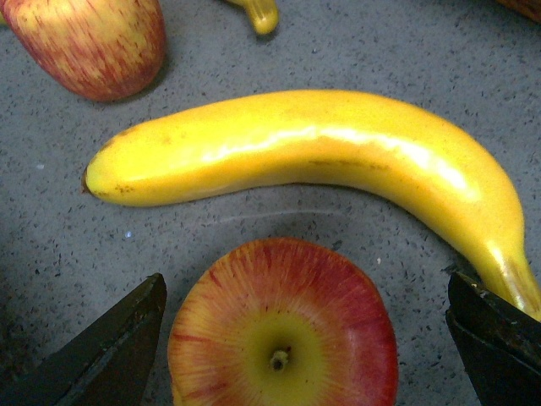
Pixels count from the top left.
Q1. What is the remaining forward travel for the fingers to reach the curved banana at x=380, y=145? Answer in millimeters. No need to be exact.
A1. approx. 48 millimetres

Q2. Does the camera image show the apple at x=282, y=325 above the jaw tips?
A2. no

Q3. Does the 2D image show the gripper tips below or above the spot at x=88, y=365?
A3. above

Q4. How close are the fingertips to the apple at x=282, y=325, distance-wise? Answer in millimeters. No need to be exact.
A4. approx. 20 millimetres

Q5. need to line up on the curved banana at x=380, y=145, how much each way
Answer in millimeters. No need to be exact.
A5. 34 millimetres right, 25 millimetres up

